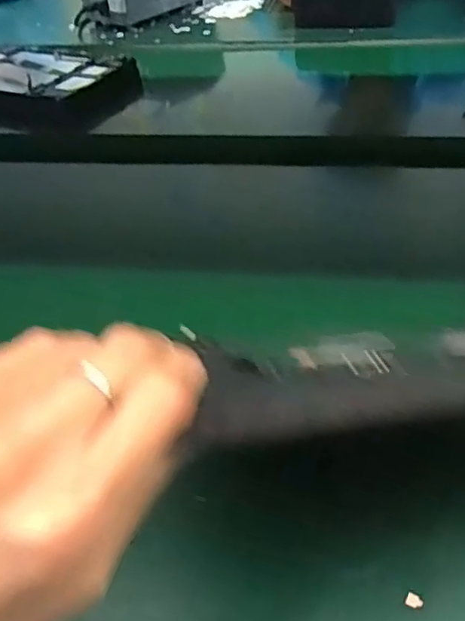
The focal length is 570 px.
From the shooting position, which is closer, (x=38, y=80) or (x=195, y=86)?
(x=38, y=80)

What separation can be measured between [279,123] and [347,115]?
14.8 centimetres

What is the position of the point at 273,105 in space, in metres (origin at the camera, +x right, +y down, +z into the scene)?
(0.093, -0.443, 1.221)

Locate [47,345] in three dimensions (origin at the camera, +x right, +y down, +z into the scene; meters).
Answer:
(-0.051, 0.010, 0.172)

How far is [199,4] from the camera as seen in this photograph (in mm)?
1050

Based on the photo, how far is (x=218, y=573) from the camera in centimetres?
29.4

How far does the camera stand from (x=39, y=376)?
15.6cm

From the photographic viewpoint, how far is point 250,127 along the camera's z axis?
123.5cm

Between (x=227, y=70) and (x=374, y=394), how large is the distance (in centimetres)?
110.3

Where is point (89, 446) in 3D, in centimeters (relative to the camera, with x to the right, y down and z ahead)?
(-3.2, 3.1, 13.9)

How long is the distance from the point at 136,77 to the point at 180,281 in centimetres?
34.1

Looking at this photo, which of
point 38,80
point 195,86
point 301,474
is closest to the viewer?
point 301,474

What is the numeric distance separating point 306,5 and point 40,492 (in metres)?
0.925

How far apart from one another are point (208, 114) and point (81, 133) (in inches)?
17.48

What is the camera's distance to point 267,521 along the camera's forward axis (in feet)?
0.992

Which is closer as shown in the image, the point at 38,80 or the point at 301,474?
the point at 301,474

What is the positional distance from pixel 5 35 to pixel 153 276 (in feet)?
2.976

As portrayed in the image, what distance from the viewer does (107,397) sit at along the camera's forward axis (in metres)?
0.145

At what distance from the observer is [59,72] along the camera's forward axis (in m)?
0.809

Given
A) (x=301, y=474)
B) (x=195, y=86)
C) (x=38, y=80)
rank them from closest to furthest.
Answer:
(x=301, y=474)
(x=38, y=80)
(x=195, y=86)

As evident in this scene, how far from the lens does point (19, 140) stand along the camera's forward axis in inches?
30.30

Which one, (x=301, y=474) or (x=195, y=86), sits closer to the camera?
(x=301, y=474)

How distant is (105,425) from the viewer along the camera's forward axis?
0.466 feet
